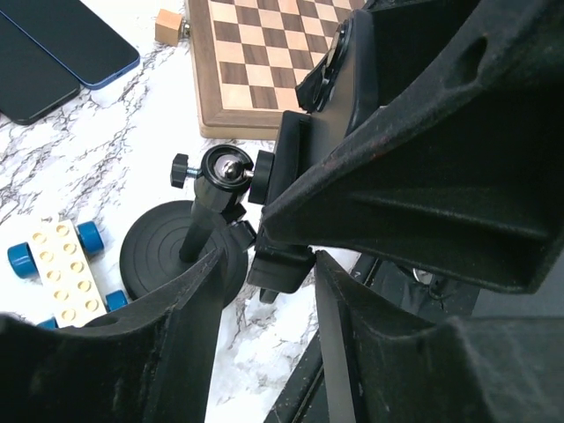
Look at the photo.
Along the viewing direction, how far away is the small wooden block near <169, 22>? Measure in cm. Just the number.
38.0

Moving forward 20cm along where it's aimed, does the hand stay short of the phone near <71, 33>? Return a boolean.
True

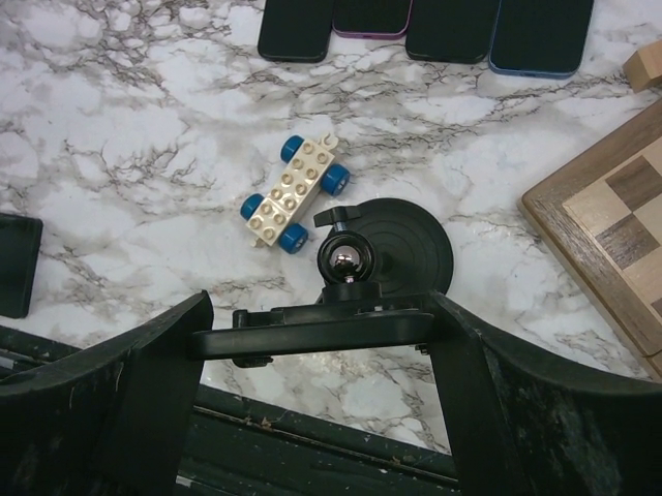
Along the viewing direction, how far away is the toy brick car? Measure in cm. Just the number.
34.8

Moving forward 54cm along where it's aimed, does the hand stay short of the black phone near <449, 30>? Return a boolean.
False

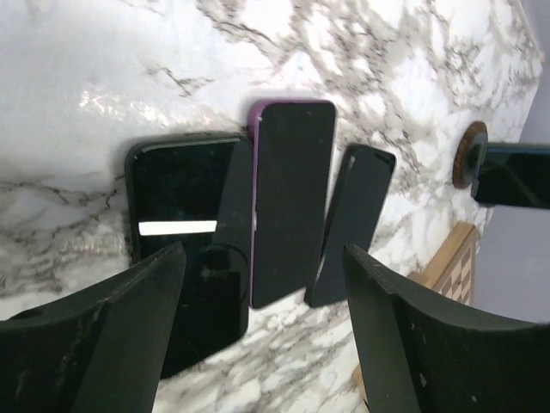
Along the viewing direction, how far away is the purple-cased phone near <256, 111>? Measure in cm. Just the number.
19.3

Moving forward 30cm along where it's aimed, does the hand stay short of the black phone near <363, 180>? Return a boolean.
False

